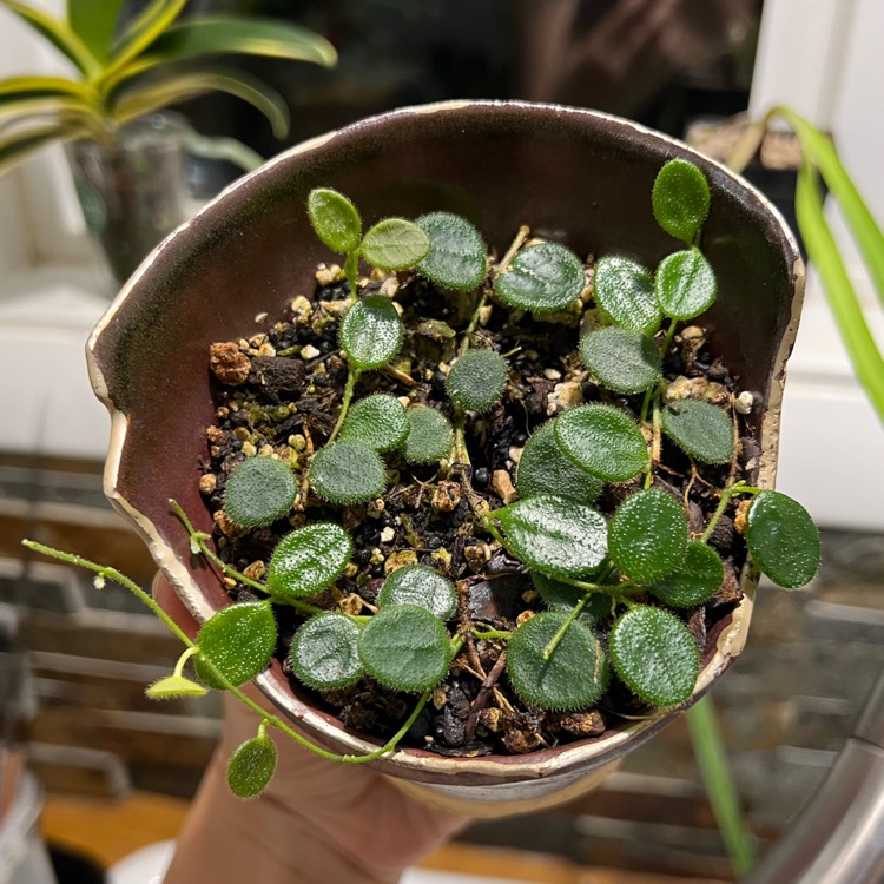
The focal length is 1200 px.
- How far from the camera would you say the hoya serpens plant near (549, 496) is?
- 18.7 centimeters
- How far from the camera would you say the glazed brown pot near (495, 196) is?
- 22.1 centimeters
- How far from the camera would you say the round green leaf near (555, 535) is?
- 18.4 centimeters
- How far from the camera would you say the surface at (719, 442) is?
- 19.3 centimeters
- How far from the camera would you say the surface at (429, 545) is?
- 20.2 centimeters
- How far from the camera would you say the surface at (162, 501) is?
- 19.7 centimeters
